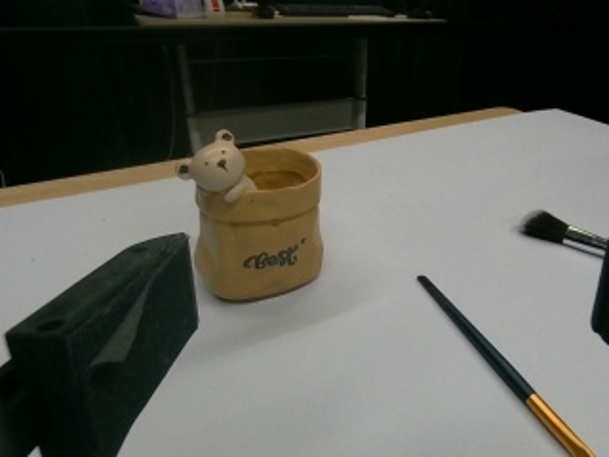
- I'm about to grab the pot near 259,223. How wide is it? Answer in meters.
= 0.072
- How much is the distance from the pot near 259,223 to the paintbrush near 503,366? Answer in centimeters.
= 15.6
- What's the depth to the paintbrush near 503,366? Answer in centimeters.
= 22.3
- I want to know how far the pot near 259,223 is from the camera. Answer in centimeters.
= 23.6
